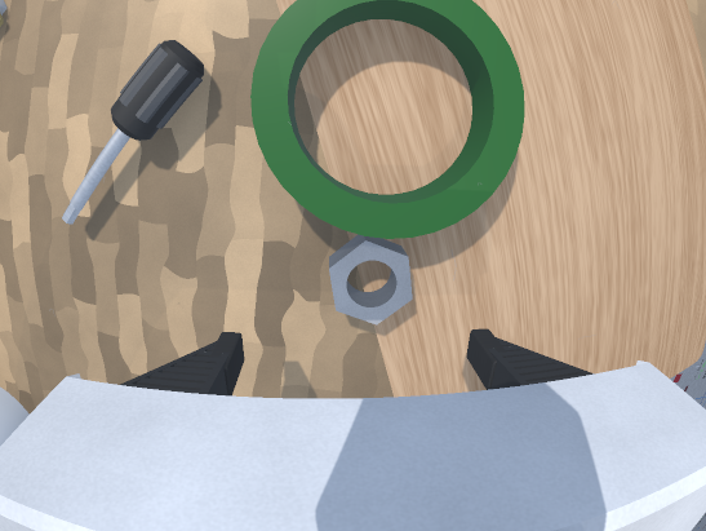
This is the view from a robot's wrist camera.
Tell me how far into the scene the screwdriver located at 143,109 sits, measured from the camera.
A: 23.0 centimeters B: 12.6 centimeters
B: 12.6 centimeters
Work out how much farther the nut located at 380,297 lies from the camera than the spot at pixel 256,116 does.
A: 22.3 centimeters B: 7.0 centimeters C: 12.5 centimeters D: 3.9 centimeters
D: 3.9 centimeters
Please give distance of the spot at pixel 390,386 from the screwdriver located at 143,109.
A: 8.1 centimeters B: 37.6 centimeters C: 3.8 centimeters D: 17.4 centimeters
D: 17.4 centimeters
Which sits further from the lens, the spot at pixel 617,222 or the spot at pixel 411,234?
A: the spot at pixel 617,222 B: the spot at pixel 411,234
A: the spot at pixel 617,222
